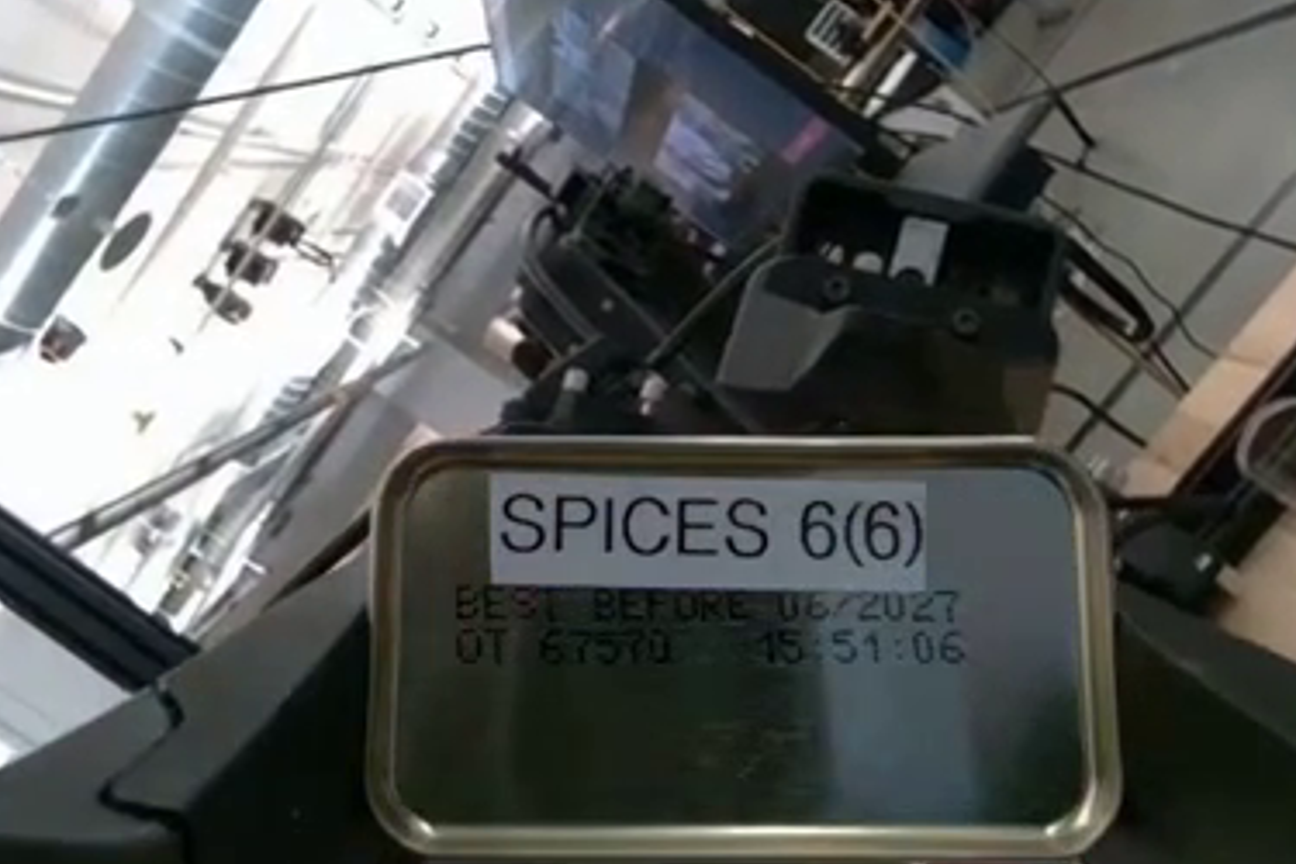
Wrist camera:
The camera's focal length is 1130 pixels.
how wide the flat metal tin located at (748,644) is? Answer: 1.3 inches
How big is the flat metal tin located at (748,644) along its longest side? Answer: 2.2 inches
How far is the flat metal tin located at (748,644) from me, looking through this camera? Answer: 3.4 inches
